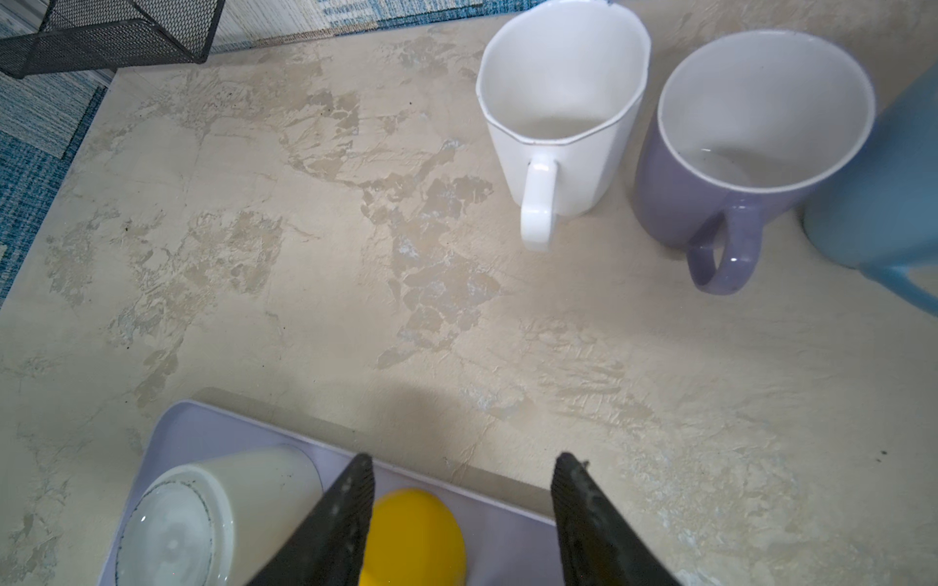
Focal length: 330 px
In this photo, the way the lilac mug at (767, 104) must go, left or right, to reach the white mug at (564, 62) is left.
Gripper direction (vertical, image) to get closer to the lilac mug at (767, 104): up.
